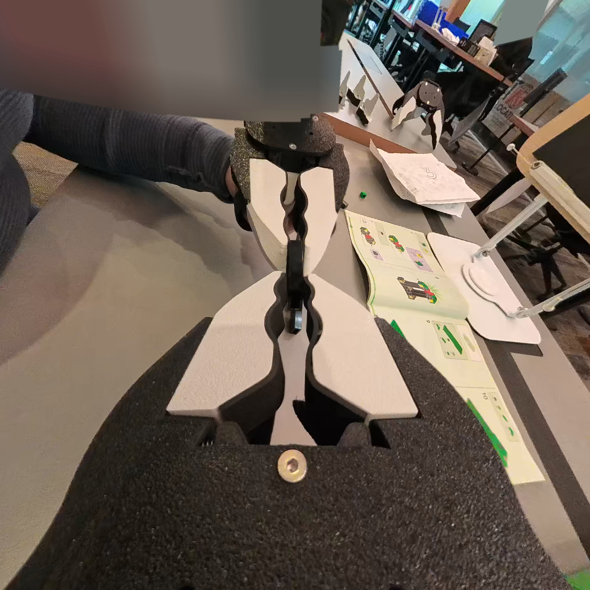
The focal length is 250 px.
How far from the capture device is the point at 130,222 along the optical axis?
0.884 feet

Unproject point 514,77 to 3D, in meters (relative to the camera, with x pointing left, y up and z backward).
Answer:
(-2.321, 2.301, -2.616)

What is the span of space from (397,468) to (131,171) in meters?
0.351

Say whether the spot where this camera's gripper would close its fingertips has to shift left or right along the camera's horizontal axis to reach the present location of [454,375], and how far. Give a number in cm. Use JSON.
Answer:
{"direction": "right", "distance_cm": 19.9}

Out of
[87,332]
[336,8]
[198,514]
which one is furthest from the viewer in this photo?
[87,332]

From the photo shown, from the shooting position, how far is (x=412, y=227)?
484mm

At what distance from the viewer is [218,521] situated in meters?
0.042

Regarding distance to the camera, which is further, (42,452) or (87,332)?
(87,332)

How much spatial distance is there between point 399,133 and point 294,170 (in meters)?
0.645

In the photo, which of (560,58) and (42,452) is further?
(560,58)

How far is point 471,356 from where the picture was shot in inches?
13.36

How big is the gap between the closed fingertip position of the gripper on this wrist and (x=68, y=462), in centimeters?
18.7

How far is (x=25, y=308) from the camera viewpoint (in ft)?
0.639

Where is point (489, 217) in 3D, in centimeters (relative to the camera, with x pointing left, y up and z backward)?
(-196.0, 78.4, -250.0)

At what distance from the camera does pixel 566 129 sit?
14.24 inches

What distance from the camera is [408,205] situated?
529 mm

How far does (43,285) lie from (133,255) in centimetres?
7.1

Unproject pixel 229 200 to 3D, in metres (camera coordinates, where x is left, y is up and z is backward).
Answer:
(0.076, 0.109, -0.285)

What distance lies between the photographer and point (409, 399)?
6.6cm

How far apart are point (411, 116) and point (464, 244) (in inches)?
17.39

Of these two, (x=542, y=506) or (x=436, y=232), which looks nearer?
(x=542, y=506)

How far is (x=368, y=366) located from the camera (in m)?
0.075

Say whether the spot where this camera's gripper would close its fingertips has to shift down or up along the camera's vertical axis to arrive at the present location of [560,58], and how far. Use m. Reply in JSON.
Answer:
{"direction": "up", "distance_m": 3.406}

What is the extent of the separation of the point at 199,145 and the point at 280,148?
0.383ft

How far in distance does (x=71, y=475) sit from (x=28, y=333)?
109 millimetres

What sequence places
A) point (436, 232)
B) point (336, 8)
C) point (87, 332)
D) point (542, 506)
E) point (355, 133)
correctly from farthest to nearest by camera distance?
1. point (355, 133)
2. point (436, 232)
3. point (542, 506)
4. point (87, 332)
5. point (336, 8)

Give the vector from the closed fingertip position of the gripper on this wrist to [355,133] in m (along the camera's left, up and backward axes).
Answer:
(-0.147, 0.381, -0.455)
